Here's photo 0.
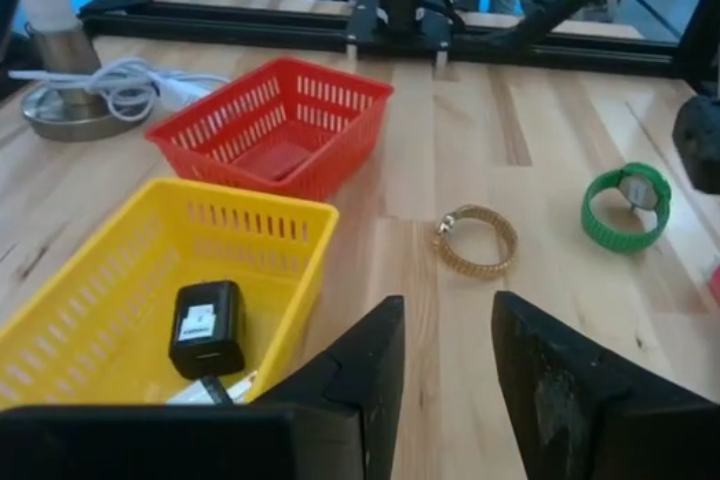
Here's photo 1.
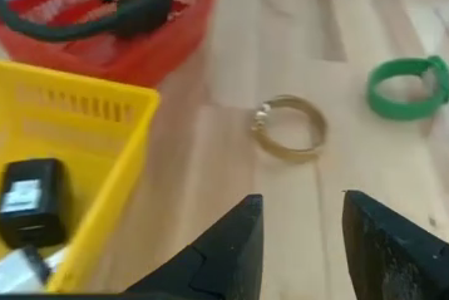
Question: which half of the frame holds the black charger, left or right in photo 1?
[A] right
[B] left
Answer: [B] left

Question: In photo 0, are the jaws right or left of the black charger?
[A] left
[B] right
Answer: [B] right

